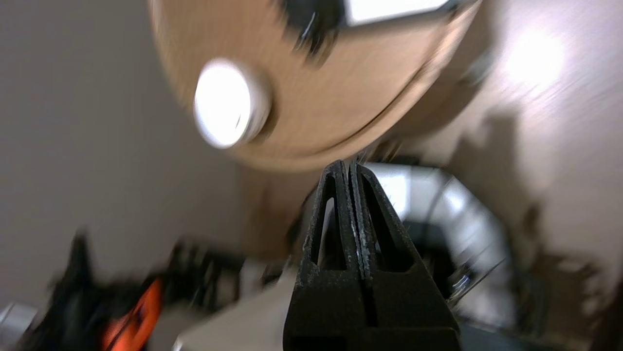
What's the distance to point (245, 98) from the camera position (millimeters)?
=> It's about 334 mm away.
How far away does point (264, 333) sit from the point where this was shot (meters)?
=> 0.395 m, roughly.
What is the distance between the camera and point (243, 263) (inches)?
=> The camera is 23.8 in from point (243, 263).
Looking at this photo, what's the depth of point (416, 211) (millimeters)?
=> Estimated at 654 mm.
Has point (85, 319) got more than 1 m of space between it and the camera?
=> no
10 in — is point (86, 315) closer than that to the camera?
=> no
